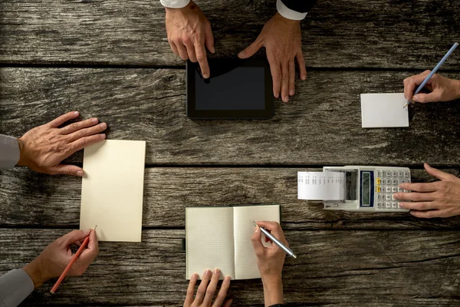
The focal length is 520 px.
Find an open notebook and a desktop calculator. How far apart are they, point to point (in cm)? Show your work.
Open notebook: at (225, 239), depth: about 114.3 cm
Desktop calculator: at (369, 188), depth: about 114.6 cm
Difference across the image: about 33.6 cm
Depth difference = 114.6 - 114.3 = 0.3 cm
Straight-line distance = sqrt(difference across the image^2 + depth difference^2) = sqrt(33.6^2 + 0.3^2) = 33.6 cm
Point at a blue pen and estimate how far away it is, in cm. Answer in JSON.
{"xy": [433, 71], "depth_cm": 109.4}
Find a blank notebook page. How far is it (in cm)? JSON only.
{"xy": [113, 189], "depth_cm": 113.9}
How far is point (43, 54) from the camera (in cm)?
117.3
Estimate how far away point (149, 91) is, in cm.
117.1
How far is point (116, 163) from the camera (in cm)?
114.5
